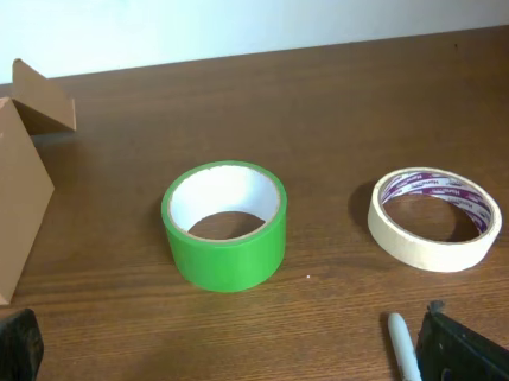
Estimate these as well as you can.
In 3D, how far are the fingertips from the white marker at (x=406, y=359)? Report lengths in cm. roughly 18.0 cm
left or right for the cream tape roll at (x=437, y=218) Right, no doubt.
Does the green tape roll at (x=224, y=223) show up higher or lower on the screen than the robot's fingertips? The green tape roll at (x=224, y=223) is higher in the camera image.
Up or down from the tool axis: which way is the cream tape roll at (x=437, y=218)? It's down in the gripper's frame.
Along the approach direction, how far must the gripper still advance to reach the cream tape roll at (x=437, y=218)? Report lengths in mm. 204 mm more.
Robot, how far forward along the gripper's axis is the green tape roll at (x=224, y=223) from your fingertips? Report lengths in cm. Something like 21.4 cm.
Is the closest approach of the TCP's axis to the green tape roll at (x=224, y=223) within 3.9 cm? no
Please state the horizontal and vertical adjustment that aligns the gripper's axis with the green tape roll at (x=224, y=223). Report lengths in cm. It's 0.6 cm left and 9.2 cm down in the gripper's frame.
